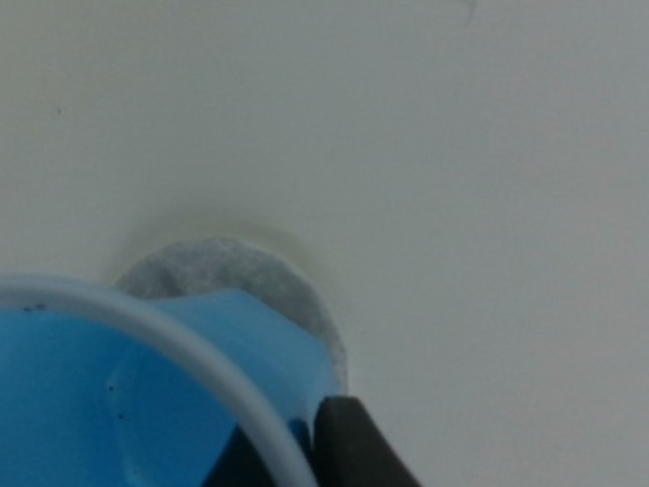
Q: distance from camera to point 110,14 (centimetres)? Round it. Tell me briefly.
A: 28 centimeters, roughly.
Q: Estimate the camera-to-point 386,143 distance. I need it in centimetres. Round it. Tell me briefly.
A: About 26 centimeters.
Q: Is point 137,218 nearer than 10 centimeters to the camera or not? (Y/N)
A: N
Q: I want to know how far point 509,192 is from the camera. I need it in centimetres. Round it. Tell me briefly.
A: Point 509,192 sits about 26 centimeters away.
